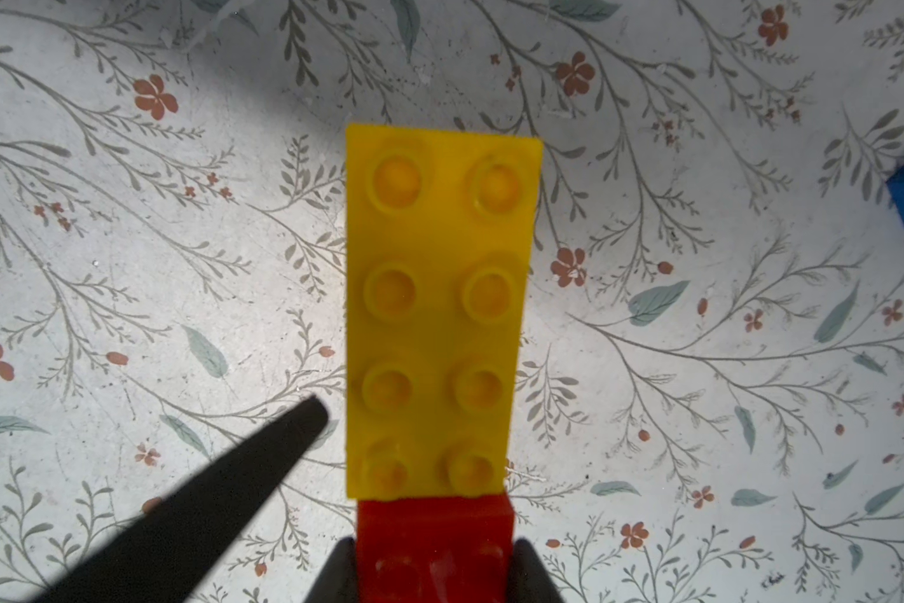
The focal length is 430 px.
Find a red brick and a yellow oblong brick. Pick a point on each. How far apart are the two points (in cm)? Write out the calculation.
Red brick: pixel (434, 533), depth ≈ 8.5 cm
Yellow oblong brick: pixel (439, 309), depth ≈ 7.6 cm
Gap across the image ≈ 4.1 cm
Depth gap = 8.5 - 7.6 = 0.9 cm
Straight-line distance = sqrt(gap across the image^2 + depth gap^2) = sqrt(4.1^2 + 0.9^2) = 4.2 cm
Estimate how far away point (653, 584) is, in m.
0.273
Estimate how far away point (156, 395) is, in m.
0.189
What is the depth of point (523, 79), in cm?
17.5
